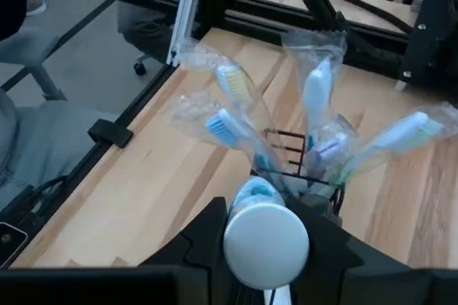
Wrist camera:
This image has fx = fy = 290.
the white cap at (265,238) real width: 22 millimetres
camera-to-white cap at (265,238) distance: 74 millimetres
